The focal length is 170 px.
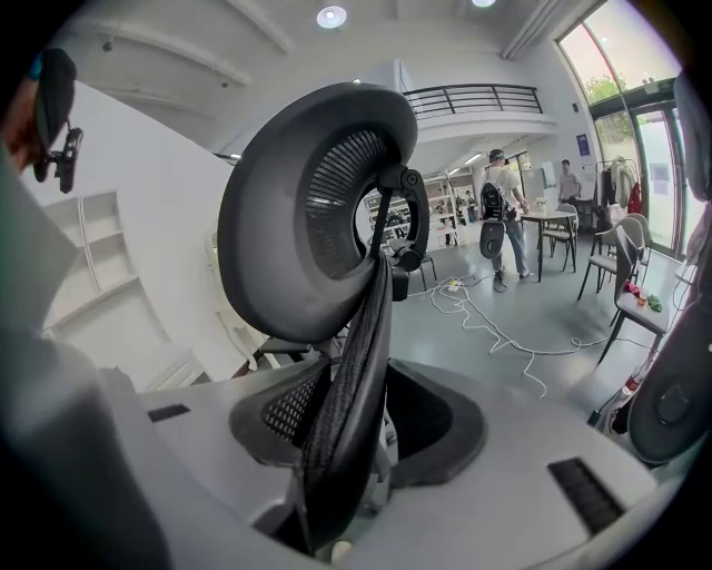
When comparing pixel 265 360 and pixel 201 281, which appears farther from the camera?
pixel 265 360

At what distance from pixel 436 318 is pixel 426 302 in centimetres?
34.2

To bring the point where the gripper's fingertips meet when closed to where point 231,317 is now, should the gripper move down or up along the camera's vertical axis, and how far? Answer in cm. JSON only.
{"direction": "down", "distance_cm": 26.6}

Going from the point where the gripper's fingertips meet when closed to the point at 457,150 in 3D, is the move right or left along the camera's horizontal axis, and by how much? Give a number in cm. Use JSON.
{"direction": "right", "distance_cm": 259.5}

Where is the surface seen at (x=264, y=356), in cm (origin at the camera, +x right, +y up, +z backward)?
(-98.4, -81.4, -156.4)

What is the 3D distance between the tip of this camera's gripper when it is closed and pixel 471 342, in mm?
1365

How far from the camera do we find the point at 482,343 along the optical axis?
1.023 meters

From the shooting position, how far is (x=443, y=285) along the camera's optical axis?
2005mm

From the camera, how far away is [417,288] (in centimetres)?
214.3

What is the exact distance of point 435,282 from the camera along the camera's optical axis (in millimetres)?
2159

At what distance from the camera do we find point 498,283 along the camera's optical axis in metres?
1.601

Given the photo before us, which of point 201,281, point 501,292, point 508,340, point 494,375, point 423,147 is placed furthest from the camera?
point 423,147

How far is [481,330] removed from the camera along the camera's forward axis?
1.138m

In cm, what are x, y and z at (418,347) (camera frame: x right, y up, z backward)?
(49.3, -53.7, -123.5)

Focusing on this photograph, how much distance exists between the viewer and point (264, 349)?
0.636m

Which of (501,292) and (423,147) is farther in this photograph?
(423,147)

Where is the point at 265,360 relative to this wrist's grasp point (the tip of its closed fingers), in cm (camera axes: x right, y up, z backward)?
(-94.0, -77.5, -141.2)

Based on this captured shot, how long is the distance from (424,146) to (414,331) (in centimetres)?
381.5

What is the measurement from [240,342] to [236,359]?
0.597 feet

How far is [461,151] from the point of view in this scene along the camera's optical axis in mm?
3356

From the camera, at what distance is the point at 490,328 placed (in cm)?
110.8

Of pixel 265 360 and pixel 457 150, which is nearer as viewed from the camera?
pixel 265 360

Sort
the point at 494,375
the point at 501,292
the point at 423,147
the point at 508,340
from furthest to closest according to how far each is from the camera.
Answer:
the point at 423,147 > the point at 501,292 > the point at 508,340 > the point at 494,375

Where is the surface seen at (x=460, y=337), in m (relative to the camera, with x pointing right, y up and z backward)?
(0.812, -0.453, -1.162)

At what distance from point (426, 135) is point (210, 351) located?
4731 millimetres

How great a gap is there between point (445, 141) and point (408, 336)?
4.049 m

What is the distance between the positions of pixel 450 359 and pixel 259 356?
177.2 cm
